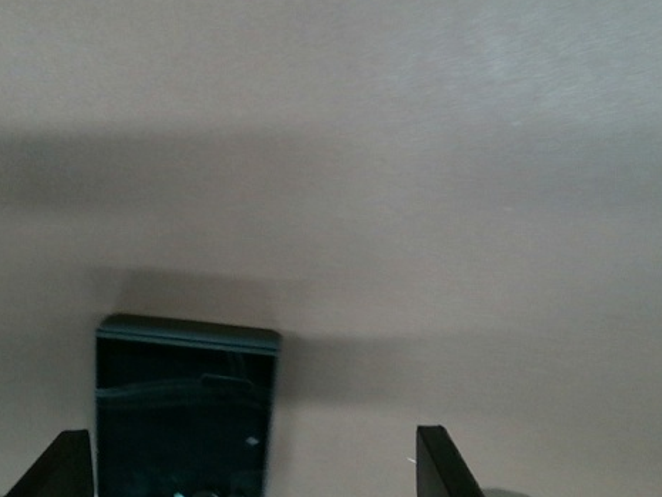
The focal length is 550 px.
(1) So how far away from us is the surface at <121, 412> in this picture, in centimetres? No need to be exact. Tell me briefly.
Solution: Around 21cm.
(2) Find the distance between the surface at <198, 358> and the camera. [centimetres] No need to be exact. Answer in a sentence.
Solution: I'd say 20cm.
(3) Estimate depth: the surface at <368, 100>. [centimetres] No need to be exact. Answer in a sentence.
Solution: It's about 20cm away.
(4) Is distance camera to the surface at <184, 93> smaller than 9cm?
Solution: nope
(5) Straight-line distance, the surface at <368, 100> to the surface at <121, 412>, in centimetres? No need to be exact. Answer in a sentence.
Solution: They're about 15cm apart.
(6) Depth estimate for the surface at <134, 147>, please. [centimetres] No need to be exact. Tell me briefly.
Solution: About 20cm from the camera.
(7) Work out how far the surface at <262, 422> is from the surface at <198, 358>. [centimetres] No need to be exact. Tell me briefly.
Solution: About 4cm.
